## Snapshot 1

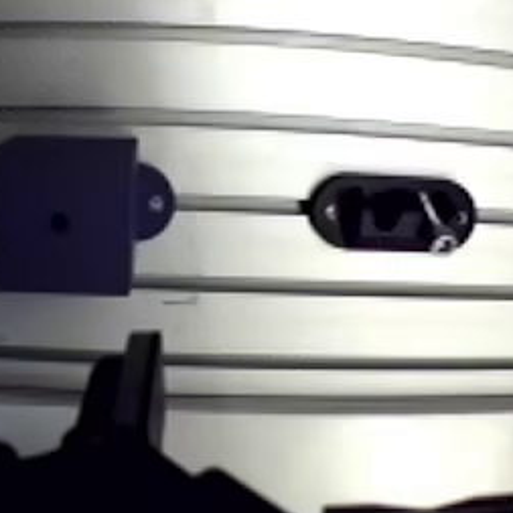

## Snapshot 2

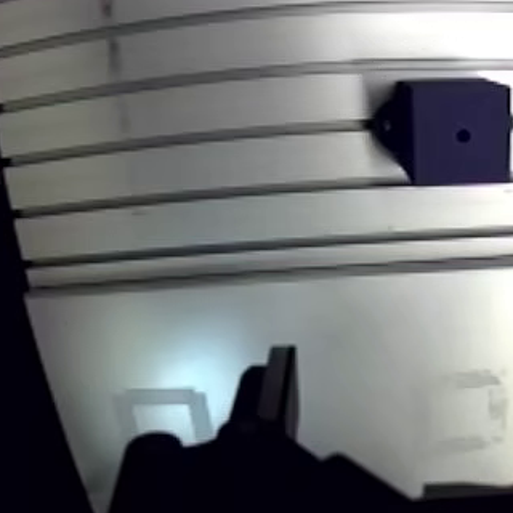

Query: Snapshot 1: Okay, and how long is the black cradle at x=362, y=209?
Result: roughly 4.3 in
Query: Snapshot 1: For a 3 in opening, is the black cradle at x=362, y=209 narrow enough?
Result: yes
